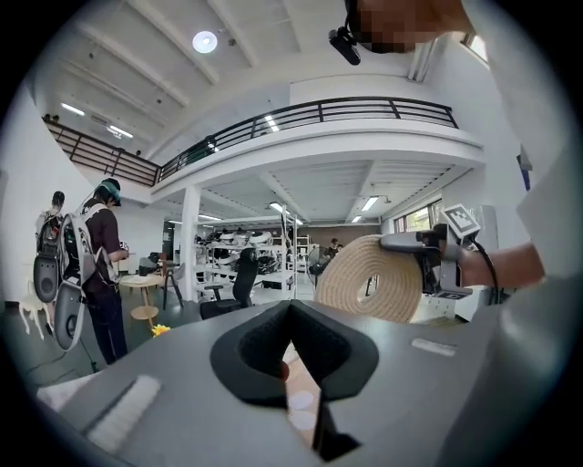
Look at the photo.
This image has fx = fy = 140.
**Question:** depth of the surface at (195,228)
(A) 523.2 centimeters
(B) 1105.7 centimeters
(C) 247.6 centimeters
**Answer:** C

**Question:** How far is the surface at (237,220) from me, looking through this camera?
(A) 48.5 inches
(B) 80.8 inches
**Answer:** B

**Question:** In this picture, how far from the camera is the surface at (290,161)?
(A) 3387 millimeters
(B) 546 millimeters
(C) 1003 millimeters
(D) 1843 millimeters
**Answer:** D

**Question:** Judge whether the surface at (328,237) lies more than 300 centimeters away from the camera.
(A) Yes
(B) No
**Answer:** A

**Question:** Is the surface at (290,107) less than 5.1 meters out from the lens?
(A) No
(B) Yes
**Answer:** B

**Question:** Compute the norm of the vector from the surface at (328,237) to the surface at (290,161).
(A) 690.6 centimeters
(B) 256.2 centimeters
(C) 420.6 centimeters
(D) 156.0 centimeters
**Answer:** C

